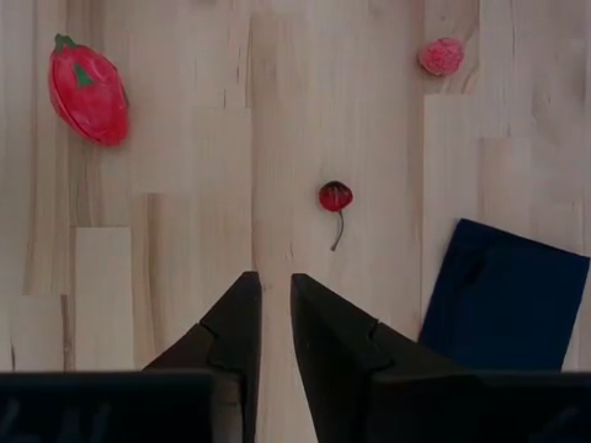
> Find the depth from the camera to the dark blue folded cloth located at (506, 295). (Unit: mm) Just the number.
314
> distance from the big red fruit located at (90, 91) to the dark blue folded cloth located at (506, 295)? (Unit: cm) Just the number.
34.5
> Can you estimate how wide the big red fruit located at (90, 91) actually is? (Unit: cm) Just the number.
4.7
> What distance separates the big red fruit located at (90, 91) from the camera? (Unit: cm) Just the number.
25.7
